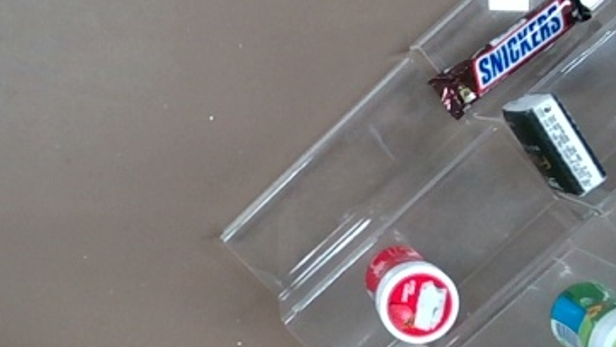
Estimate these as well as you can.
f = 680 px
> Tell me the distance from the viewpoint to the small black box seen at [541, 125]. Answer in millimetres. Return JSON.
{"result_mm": 426}
